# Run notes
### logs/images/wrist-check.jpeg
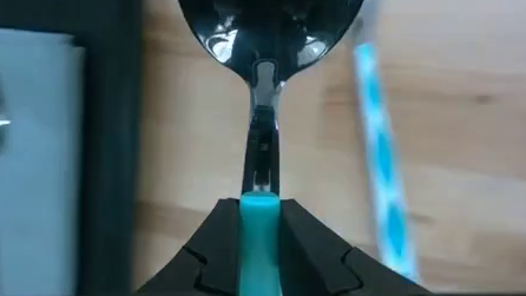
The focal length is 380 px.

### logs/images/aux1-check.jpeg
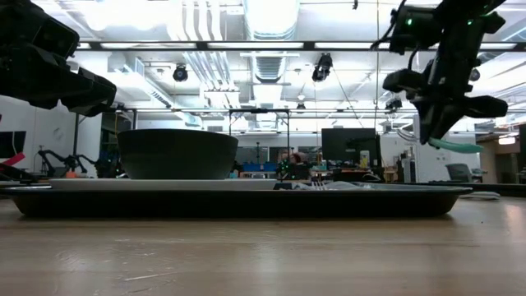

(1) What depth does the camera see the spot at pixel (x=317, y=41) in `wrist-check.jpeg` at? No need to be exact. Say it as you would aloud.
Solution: Twelve centimetres.
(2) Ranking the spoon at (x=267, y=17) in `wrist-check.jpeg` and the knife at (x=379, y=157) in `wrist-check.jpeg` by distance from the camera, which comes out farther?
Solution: The knife.
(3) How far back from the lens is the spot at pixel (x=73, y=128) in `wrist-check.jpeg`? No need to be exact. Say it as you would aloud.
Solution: Twenty-one centimetres.
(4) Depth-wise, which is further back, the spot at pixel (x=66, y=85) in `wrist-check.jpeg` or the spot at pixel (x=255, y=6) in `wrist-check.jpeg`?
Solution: The spot at pixel (x=66, y=85) in `wrist-check.jpeg`.
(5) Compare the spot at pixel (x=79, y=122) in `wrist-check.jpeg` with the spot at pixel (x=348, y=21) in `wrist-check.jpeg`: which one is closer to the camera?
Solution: The spot at pixel (x=348, y=21) in `wrist-check.jpeg`.
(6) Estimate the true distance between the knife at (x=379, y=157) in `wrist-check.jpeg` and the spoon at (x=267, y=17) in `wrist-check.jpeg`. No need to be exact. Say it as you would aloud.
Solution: Nine centimetres.
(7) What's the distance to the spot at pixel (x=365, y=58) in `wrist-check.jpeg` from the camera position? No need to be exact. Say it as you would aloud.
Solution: Eighteen centimetres.
